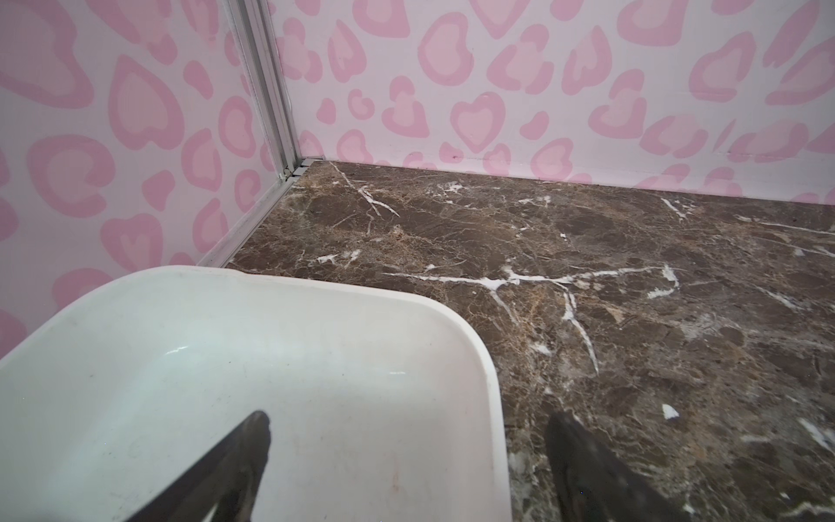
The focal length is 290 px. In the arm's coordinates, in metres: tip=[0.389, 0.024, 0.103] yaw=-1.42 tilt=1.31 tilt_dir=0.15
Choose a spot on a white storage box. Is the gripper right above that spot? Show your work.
White storage box: at (492, 393)
Where the gripper would land: (406, 499)
Error right in the image ≈ 0.039 m
Error up in the image ≈ 0.024 m
Image right, in the arm's axes = (cos(yaw), sin(yaw)) = (cos(-1.42), sin(-1.42)) = (0.150, -0.989)
Image up, in the arm's axes = (-sin(yaw), cos(yaw)) = (0.989, 0.150)
Move = error right · image right + error up · image up = 0.039 · (0.150, -0.989) + 0.024 · (0.989, 0.150) = (0.030, -0.035) m
Target = tip + move = (0.389, 0.024) + (0.030, -0.035) = (0.419, -0.011) m
Length of the move = √(0.030² + (-0.035)²) = 0.046 m
Lined up (within 0.02 m)? 0.046 ≥ 0.02, so no
